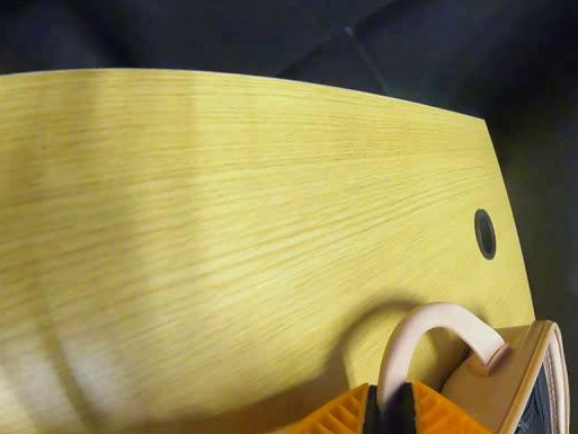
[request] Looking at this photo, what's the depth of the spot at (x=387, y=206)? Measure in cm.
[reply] 19.0 cm
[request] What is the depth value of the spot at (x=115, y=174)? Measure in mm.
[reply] 103 mm
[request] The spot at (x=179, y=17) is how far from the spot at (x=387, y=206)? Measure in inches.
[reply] 17.3 in
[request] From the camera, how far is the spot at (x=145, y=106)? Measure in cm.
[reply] 11.2 cm
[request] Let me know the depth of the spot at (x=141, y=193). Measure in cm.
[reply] 10.8 cm
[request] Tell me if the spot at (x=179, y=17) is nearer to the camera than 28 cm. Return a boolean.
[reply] false
